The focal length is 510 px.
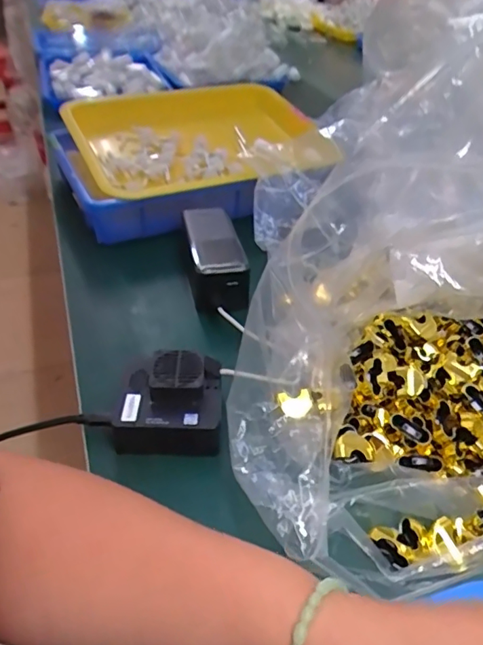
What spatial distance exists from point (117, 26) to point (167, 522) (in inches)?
53.38

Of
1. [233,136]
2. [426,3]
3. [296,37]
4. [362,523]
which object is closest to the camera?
[362,523]

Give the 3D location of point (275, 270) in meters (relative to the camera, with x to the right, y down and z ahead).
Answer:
(0.023, -0.035, 0.343)

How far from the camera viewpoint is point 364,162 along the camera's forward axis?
0.52m

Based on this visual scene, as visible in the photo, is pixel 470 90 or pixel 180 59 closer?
pixel 470 90

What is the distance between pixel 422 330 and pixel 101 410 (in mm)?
271

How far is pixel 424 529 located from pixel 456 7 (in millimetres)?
927

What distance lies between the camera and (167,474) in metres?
0.39

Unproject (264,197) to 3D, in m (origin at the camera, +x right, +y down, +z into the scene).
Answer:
(0.025, -0.137, 0.559)

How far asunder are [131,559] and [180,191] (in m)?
0.43

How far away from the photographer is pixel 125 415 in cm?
36.6

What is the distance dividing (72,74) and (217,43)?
1.102ft

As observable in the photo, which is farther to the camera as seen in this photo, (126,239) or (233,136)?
(233,136)

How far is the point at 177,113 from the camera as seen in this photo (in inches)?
31.60

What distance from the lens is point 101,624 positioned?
24.8 cm

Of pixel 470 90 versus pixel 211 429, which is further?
pixel 470 90

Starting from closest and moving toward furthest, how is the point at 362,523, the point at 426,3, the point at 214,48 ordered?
the point at 362,523, the point at 426,3, the point at 214,48

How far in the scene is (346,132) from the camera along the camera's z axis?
544mm

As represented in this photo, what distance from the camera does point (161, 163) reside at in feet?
2.10

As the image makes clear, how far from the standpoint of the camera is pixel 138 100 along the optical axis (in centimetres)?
77.0

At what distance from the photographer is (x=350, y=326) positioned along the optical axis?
1.299 ft

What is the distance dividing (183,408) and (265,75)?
0.88m

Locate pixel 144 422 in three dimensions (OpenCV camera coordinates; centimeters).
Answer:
(-6.9, 7.2, 36.5)
